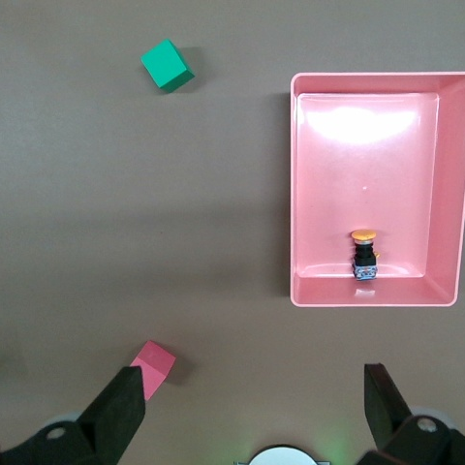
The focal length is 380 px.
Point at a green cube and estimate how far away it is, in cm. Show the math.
Pixel: (164, 62)
Edge pixels: (151, 77), (182, 56)
Size in the image = √((182 - 151)² + (77 - 56)²) = 37 px
Real size ≈ 5.3 cm
Distance = focal length × real size / size in the image = 380 × 5.3 / 37 = 54.4 cm
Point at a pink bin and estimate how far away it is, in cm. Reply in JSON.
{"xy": [384, 139], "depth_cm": 58.8}
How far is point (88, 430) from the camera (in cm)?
11.2
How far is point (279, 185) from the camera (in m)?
0.610
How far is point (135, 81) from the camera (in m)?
0.579
